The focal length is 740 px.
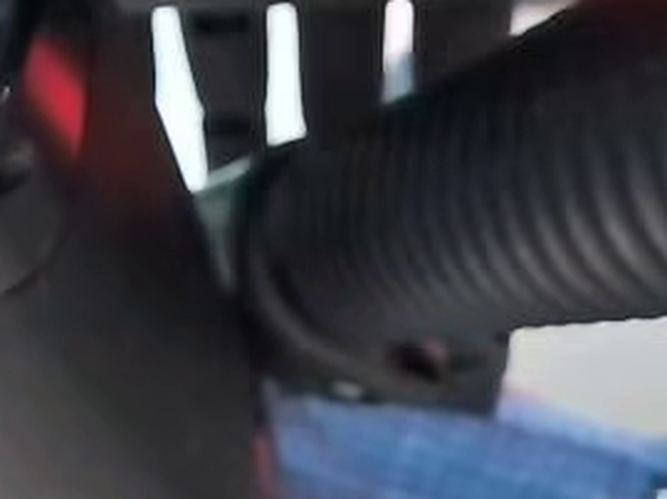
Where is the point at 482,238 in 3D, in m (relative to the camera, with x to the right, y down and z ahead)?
(0.013, -0.001, 0.069)

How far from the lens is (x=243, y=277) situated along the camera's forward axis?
80mm

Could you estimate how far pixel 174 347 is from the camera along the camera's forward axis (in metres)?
0.067

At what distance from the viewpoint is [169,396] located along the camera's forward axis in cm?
6.8

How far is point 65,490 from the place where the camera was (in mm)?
69

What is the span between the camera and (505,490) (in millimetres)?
184

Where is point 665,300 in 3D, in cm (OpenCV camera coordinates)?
(2.7, 0.4, 6.6)

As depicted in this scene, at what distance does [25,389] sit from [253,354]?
0.089 feet

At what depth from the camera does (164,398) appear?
6.8 cm

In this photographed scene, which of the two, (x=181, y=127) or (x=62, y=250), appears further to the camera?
(x=181, y=127)

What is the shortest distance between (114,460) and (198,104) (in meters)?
0.062

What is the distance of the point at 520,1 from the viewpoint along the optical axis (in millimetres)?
89

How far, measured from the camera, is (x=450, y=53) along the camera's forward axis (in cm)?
9.9

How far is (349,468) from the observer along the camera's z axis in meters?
0.162

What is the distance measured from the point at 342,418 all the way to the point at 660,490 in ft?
0.340

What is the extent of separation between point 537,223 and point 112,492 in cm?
4.6

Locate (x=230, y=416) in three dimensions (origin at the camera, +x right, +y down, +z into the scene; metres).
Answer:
(-0.011, 0.017, 0.077)
